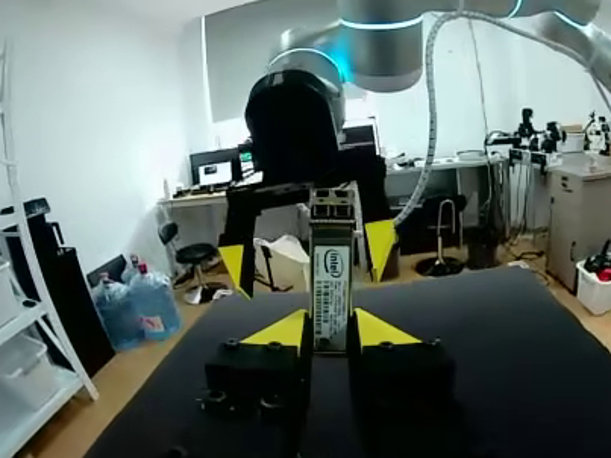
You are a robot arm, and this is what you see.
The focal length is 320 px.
Operator: is the spot at <337, 407> behind the spot at <549, 181> depth-wise
Robot: No.
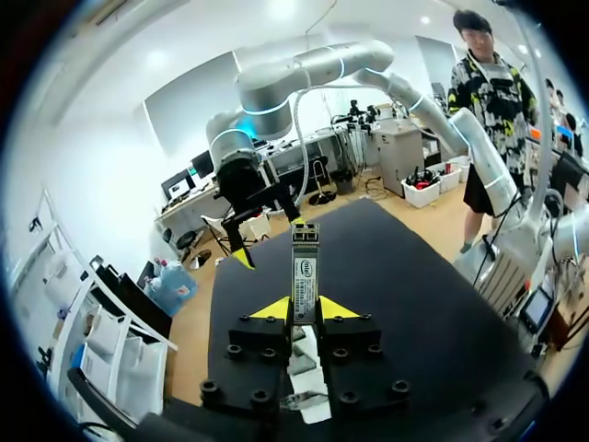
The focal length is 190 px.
Operator: is the spot at <316, 110> behind the spot at <272, 98> depth-wise
Robot: Yes.
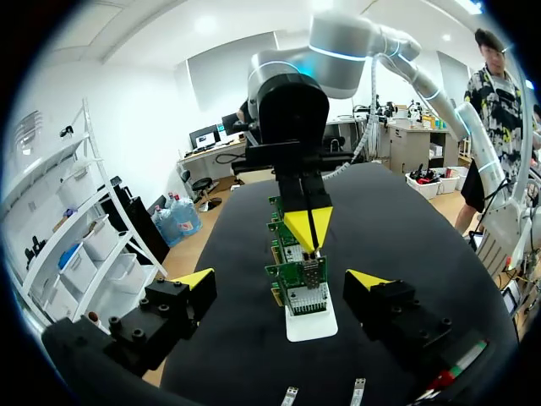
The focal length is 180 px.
Operator: is the spot at <290, 326> behind the spot at <139, 128> depth-wise
Robot: No.
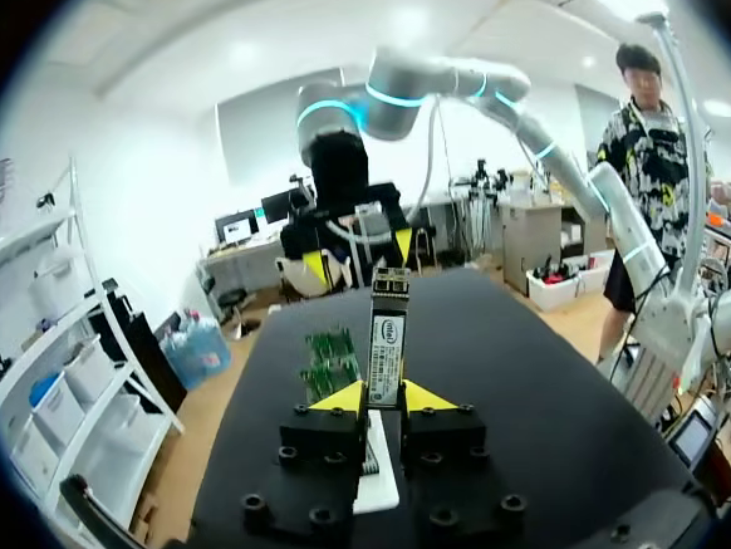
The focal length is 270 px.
Operator: is the spot at <436, 307> behind the spot at <191, 165> depth-wise
Robot: No.
